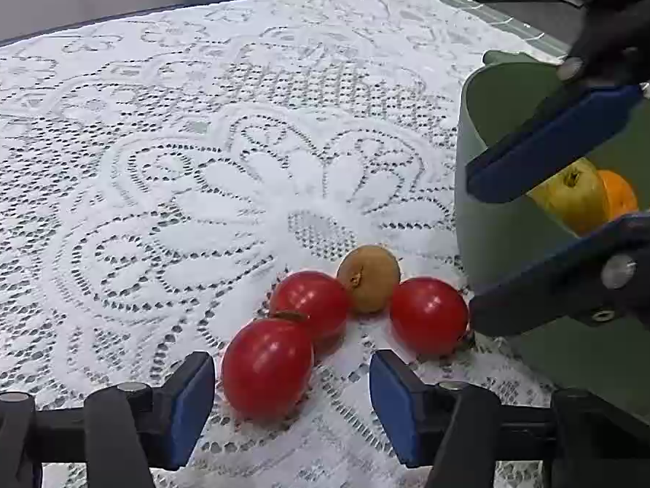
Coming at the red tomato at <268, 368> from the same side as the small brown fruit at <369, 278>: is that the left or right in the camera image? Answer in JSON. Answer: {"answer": "right"}
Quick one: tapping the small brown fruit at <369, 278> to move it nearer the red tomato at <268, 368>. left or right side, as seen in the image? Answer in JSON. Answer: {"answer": "right"}
